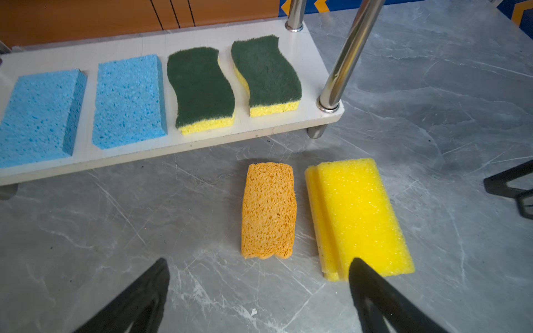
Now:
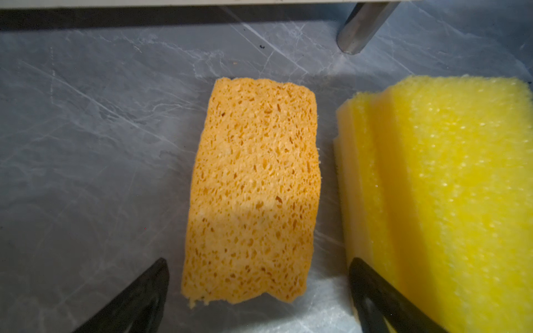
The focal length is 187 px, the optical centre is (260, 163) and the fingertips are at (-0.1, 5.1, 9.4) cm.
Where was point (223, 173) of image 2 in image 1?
[254, 204]
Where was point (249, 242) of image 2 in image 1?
[267, 233]
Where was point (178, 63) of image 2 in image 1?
[229, 154]
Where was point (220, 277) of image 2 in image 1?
[256, 247]
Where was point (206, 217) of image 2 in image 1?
[249, 223]
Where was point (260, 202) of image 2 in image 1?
[270, 216]
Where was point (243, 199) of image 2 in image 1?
[263, 215]
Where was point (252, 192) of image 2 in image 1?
[267, 211]
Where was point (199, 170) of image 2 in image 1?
[245, 203]
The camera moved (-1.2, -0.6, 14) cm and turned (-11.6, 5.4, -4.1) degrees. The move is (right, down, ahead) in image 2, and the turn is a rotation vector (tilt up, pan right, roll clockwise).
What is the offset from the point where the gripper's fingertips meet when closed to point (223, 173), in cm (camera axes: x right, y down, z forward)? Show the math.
Same point in image 1: (254, 204)
Lens distortion: small, but non-square pixels can throw off triangulation
Depth ≈ 9.7 cm
Right of the camera = (x − centre x) × depth ÷ focal length = (223 − 260) × 9.7 ÷ 187 = -1.9 cm
Down from the camera = (y − centre y) × depth ÷ focal length = (173 − 163) × 9.7 ÷ 187 = 0.5 cm
From the fingertips = (right, down, depth) − fingertips = (-1.9, 0.5, 9.7) − (-0.1, 5.1, 9.4) = (-1.8, -4.6, 0.3) cm
Between the fingers? no
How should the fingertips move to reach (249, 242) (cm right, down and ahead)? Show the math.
Same point in image 1: (267, 233)
Lens distortion: small, but non-square pixels can throw off triangulation
Depth ≈ 9.3 cm
Right of the camera ≈ -0.5 cm
Down from the camera ≈ 3.7 cm
From the fingertips = (right, down, depth) − fingertips = (-0.5, 3.7, 9.3) − (-0.1, 5.1, 9.4) = (-0.4, -1.4, -0.1) cm
Between the fingers? maybe
